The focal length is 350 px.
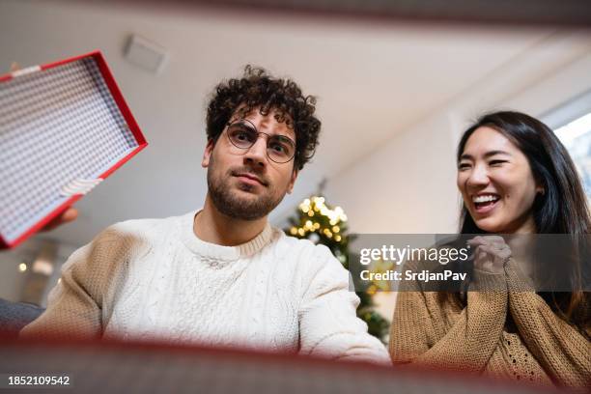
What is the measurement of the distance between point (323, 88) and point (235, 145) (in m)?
1.13

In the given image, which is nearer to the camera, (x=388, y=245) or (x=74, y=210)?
(x=74, y=210)

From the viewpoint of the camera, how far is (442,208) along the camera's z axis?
183cm

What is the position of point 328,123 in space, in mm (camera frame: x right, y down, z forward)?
(169, -376, 1782)

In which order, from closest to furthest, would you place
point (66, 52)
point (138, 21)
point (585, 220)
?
point (138, 21) → point (585, 220) → point (66, 52)

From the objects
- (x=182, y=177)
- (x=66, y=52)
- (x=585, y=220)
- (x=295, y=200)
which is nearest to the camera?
(x=585, y=220)

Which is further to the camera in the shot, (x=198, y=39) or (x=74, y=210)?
(x=198, y=39)

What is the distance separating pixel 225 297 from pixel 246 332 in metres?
0.07

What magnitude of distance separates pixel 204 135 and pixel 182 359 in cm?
80

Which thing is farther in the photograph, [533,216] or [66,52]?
[66,52]

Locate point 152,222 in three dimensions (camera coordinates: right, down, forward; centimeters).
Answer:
(-28, 5, 68)

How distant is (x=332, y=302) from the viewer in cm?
54

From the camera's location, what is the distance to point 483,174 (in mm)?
803

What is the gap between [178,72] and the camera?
1566 millimetres

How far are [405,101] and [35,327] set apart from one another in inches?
74.2

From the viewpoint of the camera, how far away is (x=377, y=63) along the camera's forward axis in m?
0.89

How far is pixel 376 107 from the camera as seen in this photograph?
5.93 ft

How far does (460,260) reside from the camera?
71 centimetres

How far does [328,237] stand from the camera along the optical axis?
5.78ft

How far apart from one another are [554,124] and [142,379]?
1.83 m

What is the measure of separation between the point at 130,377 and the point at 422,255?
0.60 metres

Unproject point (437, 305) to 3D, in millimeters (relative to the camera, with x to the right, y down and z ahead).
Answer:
(291, 222, 717)

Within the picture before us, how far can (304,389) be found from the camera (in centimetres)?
22
